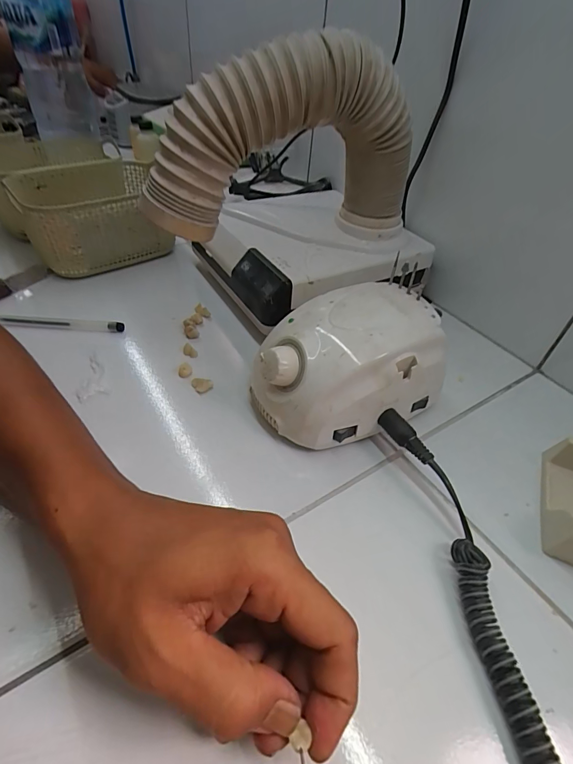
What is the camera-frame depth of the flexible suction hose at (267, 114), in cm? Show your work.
Edge pixels: (160, 139), (411, 139)
Real size parallel to the image plane ≈ 21.1 cm
Size in pixels = 411 - 160 = 251 px
Focal length ≈ 390 px
Depth = focal length × real size / size in pixels = 390 × 21.1 / 251 = 32.8 cm
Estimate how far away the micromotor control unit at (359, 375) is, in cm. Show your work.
Edge pixels: (252, 366), (444, 366)
Real size parallel to the image plane ≈ 15.2 cm
Size in pixels = 444 - 252 = 192 px
Depth = focal length × real size / size in pixels = 390 × 15.2 / 192 = 30.9 cm
